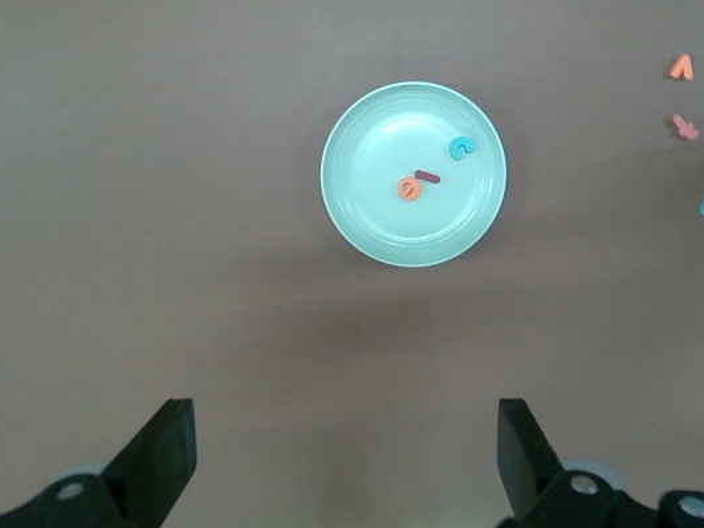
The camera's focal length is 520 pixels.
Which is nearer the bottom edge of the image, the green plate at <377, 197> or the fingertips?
The fingertips
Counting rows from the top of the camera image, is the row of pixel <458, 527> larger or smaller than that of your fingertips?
Larger
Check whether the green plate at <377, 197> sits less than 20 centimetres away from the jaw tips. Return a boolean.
False
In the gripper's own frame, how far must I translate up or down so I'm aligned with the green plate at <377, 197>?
Up 4.7 centimetres
